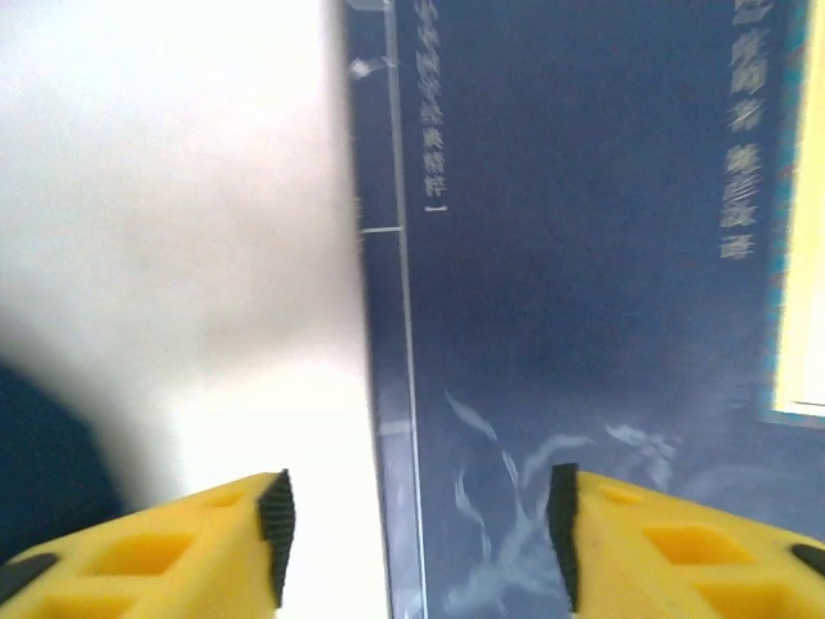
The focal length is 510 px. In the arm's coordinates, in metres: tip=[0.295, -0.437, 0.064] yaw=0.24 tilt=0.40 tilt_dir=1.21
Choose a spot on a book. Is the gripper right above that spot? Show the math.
Book: pixel (576, 179)
Spot straight below the gripper: (384, 421)
Offset right in the picture ≈ 0.045 m
Offset up in the picture ≈ 0.061 m
Picture right, in the arm's axes = (cos(yaw), sin(yaw)) = (cos(0.24), sin(0.24)) = (0.971, 0.238)
Picture up, in the arm's axes = (-sin(yaw), cos(yaw)) = (-0.238, 0.971)
Move = offset right × picture right + offset up × picture up = 0.045 × (0.971, 0.238) + 0.061 × (-0.238, 0.971) = (0.029, 0.070) m
Goal = tip + move = (0.295, -0.437) + (0.029, 0.070) = (0.324, -0.367) m
Distance to move = √(0.029² + 0.070²) = 0.076 m
Lined up (within 0.02 m)? 0.076 ≥ 0.02, so no
